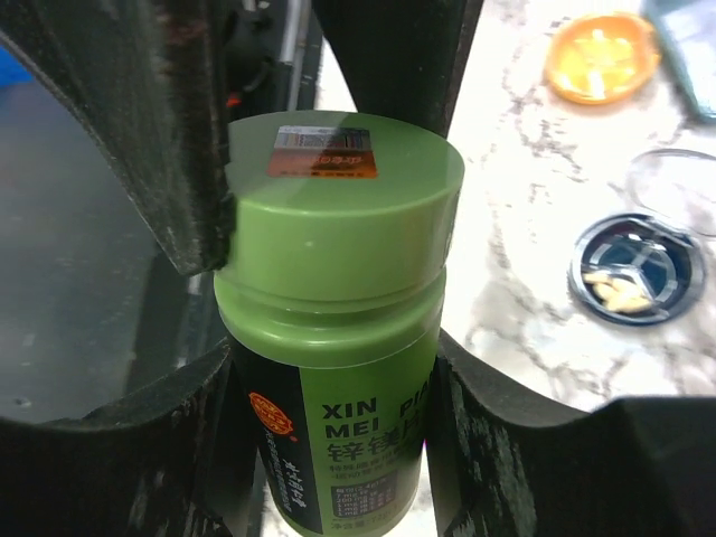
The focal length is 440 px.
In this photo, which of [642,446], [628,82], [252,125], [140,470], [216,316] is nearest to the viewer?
[642,446]

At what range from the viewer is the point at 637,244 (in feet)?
0.935

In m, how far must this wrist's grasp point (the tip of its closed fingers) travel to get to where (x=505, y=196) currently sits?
0.231

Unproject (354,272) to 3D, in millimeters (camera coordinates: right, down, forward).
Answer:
(-1, 0, 65)

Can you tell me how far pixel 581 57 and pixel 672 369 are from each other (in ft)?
0.763

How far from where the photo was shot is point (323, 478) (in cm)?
10.1

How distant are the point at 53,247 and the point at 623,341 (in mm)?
560

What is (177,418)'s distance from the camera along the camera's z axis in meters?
0.073

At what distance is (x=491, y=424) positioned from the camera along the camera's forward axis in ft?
0.217

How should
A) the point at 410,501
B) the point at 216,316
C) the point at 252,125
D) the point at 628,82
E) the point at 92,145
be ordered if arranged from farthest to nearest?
the point at 92,145 → the point at 216,316 → the point at 628,82 → the point at 410,501 → the point at 252,125

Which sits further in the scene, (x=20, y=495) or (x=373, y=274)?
(x=373, y=274)

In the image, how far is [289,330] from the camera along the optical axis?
74mm

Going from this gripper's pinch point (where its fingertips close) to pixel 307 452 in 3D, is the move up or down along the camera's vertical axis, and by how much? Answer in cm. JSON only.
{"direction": "down", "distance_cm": 2.0}

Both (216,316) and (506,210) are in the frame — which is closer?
(506,210)

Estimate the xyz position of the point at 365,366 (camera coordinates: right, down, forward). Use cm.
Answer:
(0.1, 1.7, 7.9)

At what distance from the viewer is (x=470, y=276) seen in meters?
0.326

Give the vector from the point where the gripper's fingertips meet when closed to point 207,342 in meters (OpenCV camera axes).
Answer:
(-0.130, 0.044, 0.239)

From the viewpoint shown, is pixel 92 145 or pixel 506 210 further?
pixel 92 145

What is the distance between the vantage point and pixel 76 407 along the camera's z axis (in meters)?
0.415

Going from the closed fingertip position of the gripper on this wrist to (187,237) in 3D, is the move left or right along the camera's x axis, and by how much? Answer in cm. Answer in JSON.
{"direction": "left", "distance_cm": 1.9}

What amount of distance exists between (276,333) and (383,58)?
0.201 ft

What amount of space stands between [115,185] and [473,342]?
0.416 metres

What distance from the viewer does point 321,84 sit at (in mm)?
425

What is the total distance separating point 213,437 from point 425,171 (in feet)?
0.220

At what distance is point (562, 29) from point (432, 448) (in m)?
0.346

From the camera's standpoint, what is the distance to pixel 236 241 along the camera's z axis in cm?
6.5

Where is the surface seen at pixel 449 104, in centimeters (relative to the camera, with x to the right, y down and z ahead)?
(1.8, -3.4, 9.0)
